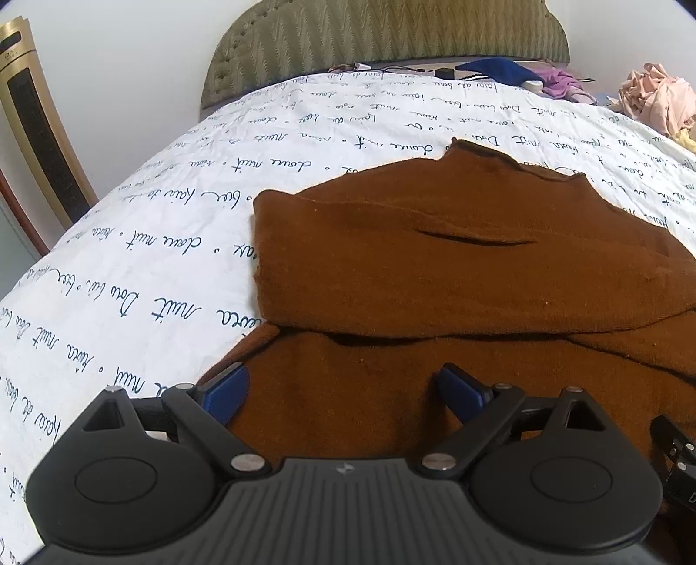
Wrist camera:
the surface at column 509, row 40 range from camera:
1101 millimeters
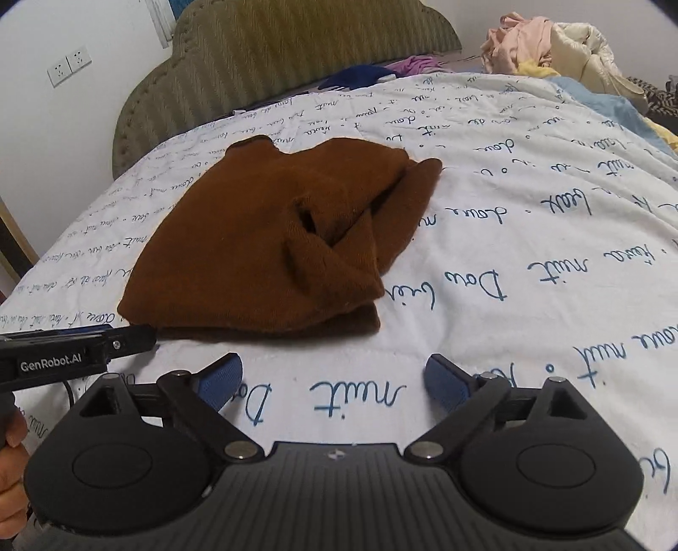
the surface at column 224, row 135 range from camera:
566 millimeters
